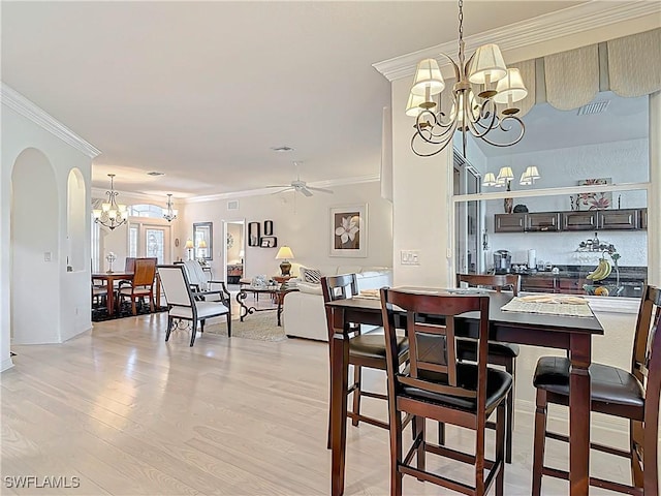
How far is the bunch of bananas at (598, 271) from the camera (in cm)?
270.5
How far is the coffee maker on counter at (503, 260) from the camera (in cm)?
309.2
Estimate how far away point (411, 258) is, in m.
3.225
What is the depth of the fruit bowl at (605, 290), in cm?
267.7
